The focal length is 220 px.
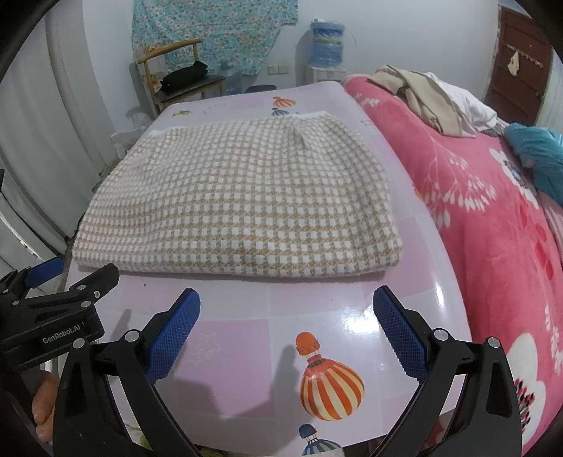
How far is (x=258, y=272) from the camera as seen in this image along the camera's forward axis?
210 millimetres

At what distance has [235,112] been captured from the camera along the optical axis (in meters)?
0.48

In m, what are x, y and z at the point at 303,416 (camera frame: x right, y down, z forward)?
(0.015, 0.164, 0.140)

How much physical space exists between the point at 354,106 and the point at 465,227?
370 millimetres

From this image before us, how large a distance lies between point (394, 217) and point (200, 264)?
0.766 ft

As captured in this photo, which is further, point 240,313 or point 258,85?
point 258,85

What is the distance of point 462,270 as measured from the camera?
0.683 feet

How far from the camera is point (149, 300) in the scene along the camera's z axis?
206 millimetres

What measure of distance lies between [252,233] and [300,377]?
14.6cm

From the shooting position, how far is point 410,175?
1.040ft

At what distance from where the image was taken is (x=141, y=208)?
9.31 inches

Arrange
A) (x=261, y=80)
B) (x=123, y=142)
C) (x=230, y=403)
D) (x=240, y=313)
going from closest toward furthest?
1. (x=230, y=403)
2. (x=240, y=313)
3. (x=123, y=142)
4. (x=261, y=80)

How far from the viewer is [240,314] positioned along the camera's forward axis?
20.0 cm

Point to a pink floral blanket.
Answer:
(493, 211)

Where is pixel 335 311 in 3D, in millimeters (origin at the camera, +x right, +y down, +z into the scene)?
(48, 78, 200)

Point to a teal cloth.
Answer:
(538,151)

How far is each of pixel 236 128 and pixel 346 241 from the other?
230mm

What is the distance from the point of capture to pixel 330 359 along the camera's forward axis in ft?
0.57

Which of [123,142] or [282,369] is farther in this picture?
[123,142]
